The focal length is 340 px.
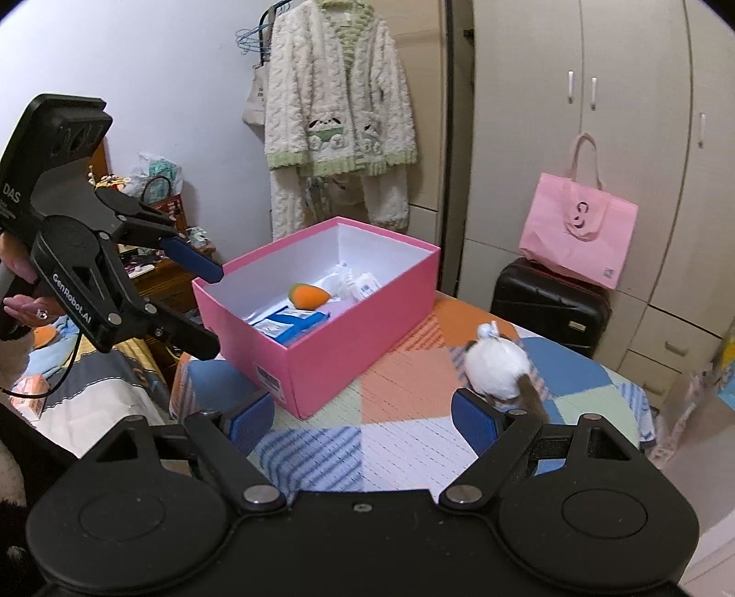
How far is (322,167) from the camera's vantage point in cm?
101.2

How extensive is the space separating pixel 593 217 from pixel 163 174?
150.0cm

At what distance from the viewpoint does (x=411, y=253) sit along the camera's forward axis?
1.661 ft

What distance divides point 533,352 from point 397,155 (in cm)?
92.5

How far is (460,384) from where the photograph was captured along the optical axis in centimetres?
40.7

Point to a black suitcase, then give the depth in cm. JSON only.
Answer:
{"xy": [548, 300], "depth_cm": 84.1}

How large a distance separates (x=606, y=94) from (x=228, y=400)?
1.14 meters

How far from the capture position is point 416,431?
0.35m

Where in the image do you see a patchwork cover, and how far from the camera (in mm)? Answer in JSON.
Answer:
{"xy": [404, 441], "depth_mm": 343}

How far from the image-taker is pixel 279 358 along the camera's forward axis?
1.028 ft

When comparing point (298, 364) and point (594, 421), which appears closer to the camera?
point (594, 421)

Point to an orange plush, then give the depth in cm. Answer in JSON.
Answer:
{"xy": [309, 295], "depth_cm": 48.1}

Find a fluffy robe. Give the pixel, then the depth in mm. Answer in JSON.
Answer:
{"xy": [340, 115], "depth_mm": 945}

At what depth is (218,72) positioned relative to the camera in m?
1.12

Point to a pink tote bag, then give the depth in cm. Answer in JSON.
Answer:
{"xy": [579, 230], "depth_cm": 78.2}

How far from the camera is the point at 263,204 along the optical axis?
5.301 feet

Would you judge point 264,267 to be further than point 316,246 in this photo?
No

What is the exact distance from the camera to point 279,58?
78.4cm

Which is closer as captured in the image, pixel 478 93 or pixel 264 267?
pixel 264 267

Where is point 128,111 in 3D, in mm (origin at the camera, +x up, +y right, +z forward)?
(846, -946, 955)

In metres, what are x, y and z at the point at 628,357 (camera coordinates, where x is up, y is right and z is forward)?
(-0.135, 0.938, 0.928)

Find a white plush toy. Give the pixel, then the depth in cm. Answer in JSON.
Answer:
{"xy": [498, 367], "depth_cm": 35.2}

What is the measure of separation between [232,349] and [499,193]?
0.96 meters
